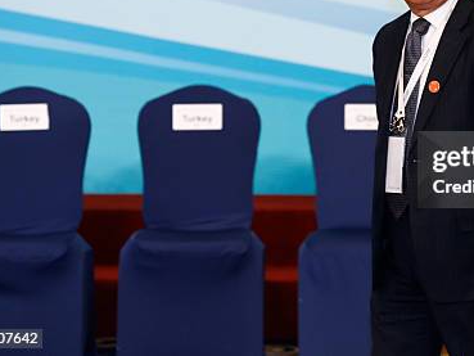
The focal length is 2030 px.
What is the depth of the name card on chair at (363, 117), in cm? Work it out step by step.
Endpoints: (344, 117), (376, 117)
True span ≈ 12.7 cm
Span in the image = 376 - 344 = 32 px
Distance = focal length * true span / span in the image = 2030 * 12.7 / 32 = 805.7 cm
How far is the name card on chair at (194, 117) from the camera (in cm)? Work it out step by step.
Endpoints: (172, 117), (223, 117)
True span ≈ 19.9 cm
Span in the image = 223 - 172 = 51 px
Distance = focal length * true span / span in the image = 2030 * 19.9 / 51 = 792.1 cm
